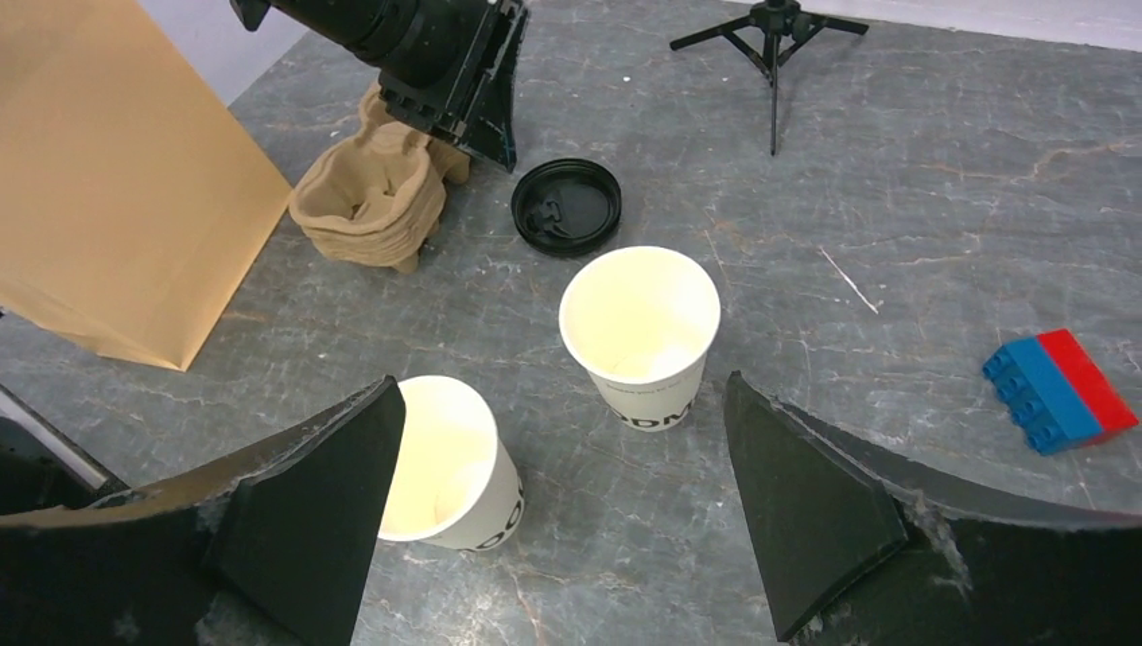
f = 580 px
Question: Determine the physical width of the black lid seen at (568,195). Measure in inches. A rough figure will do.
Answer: ~4 in

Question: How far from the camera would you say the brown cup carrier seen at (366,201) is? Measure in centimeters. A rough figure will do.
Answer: ~51 cm

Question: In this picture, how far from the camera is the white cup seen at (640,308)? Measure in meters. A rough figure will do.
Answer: ~0.38 m

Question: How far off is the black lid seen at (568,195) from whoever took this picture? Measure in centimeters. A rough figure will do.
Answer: ~50 cm

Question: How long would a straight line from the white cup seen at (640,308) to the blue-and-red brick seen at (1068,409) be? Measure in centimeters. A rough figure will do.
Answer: ~25 cm

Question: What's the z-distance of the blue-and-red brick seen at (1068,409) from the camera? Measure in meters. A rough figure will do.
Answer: ~0.33 m

